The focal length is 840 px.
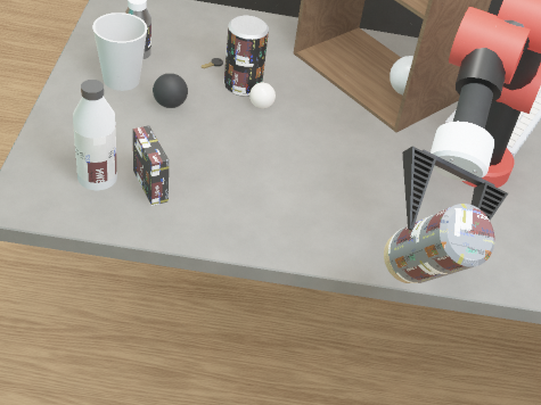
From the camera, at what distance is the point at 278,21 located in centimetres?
161.4

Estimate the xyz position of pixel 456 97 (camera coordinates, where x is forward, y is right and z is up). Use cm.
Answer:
(147.8, 33.1, 18.8)

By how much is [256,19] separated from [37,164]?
0.42 metres

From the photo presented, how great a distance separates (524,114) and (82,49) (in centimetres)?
78.4

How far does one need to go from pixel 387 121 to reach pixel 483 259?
54.5cm

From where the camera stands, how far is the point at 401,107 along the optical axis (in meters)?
1.37

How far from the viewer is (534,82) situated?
119.2cm

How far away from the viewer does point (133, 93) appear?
55.34 inches

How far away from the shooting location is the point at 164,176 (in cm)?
119.4

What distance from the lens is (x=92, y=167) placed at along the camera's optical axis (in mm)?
1204

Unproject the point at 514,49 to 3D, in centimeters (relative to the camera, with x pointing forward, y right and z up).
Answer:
(103.5, 30.5, 19.2)

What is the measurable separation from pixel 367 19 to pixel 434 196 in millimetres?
681

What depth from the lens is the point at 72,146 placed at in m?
1.30

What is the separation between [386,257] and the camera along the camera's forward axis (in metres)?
1.03

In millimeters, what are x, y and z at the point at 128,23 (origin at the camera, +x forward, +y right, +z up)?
(1394, -233, 295)

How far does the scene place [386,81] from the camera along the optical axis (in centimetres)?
150.0
